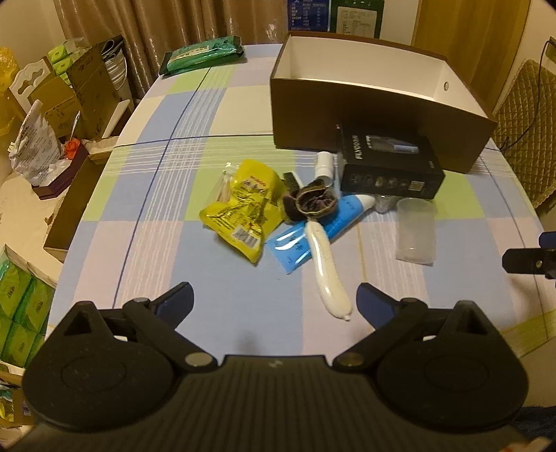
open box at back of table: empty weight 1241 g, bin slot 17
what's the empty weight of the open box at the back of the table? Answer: The open box weighs 1241 g empty.
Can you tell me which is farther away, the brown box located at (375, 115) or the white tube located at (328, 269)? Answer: the brown box
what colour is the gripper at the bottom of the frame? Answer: black
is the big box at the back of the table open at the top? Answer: yes, it's open
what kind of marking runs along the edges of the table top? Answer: small printed ruler-like tick marks
